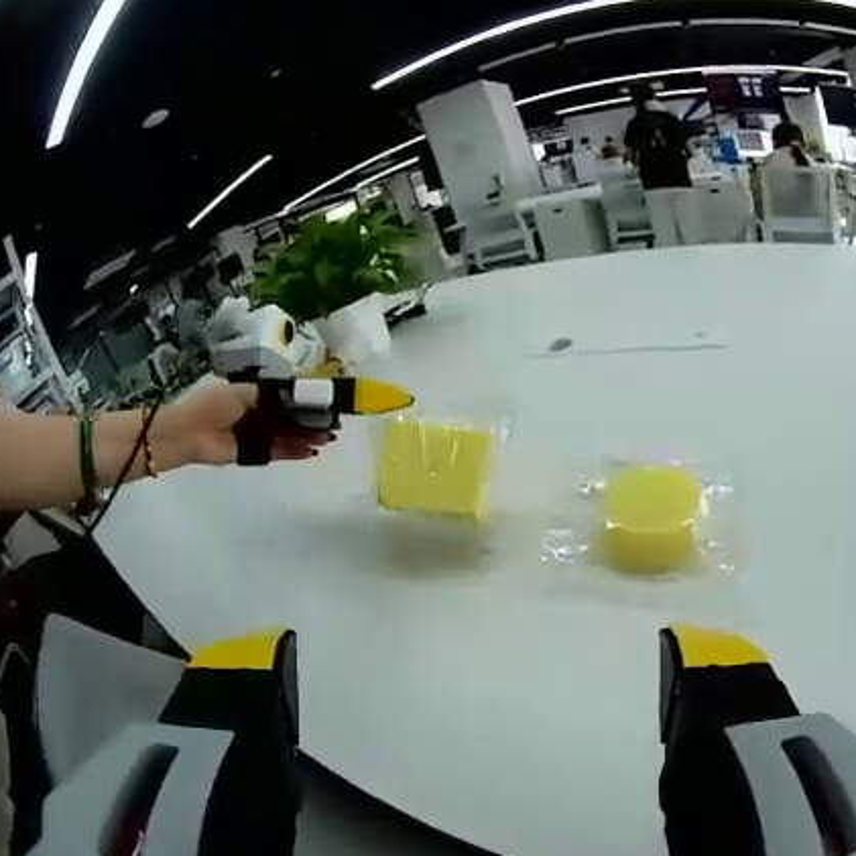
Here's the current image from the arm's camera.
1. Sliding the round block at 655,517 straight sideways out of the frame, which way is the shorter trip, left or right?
Right
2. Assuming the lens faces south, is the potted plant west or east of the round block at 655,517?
East
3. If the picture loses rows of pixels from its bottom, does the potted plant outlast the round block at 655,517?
Yes
